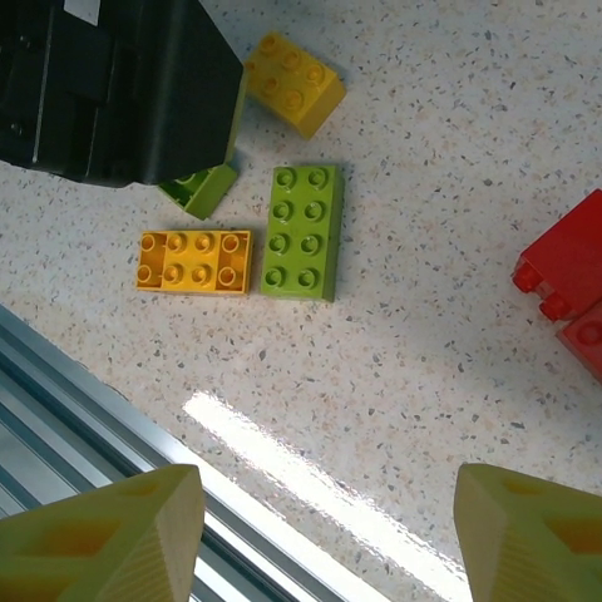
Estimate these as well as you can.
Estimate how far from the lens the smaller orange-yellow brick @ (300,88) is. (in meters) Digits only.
0.242

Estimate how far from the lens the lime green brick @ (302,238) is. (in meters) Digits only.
0.228

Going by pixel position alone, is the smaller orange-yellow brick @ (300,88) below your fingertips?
no

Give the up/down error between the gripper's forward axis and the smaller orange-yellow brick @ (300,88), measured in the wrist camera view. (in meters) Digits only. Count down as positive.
-0.062

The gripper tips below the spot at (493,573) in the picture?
no

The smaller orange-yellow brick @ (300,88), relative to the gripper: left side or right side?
left

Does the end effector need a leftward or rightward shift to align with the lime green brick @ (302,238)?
left

